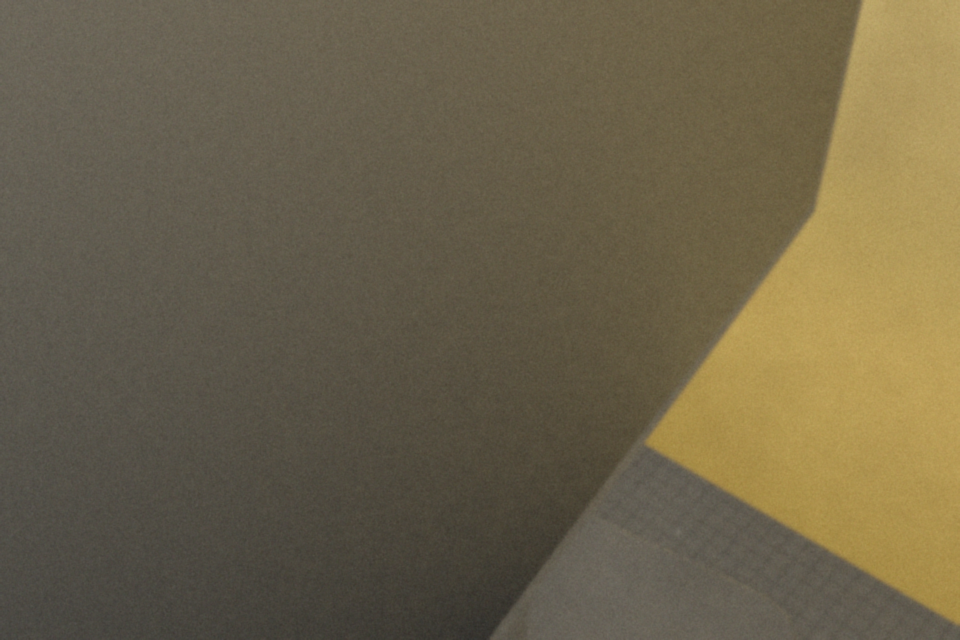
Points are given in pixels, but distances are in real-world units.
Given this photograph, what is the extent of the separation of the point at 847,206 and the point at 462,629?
0.34 meters

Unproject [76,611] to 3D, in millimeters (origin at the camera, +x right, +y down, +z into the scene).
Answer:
(-75, 54, 289)

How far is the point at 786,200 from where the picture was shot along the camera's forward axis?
673mm

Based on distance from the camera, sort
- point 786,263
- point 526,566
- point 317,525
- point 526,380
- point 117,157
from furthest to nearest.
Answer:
1. point 786,263
2. point 526,566
3. point 526,380
4. point 317,525
5. point 117,157

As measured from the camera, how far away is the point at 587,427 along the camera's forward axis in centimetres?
53.6

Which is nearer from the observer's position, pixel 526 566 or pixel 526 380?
pixel 526 380

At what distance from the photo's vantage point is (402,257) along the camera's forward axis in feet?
1.17

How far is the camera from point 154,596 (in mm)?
313

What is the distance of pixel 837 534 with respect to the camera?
33.66 inches

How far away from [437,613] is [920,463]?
15.67 inches

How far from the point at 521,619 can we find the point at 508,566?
0.08m

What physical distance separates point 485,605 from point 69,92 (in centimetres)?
31.0

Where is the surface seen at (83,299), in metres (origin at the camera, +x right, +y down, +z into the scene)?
(-0.065, -0.003, 0.255)

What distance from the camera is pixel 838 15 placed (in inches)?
24.88

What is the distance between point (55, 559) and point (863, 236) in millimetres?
538

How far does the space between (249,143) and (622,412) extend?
30.8 centimetres

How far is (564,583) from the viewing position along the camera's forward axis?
25.31 inches

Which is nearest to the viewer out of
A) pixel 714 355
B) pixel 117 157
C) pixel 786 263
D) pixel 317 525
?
pixel 117 157

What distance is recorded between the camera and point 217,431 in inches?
12.22

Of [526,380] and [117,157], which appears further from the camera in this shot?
[526,380]

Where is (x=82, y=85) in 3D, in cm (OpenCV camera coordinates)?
(-6.0, -3.5, 23.5)

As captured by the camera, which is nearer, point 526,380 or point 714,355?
point 526,380

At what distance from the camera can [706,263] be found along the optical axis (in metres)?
0.59
